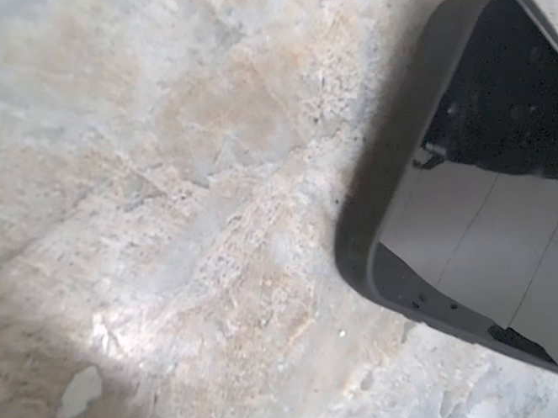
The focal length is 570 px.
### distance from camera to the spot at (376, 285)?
That's 134 mm.

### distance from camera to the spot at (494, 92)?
That's 144 mm.

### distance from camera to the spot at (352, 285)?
That's 137 mm.

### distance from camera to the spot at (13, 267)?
That's 83 mm.

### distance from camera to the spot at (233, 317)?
That's 117 mm.

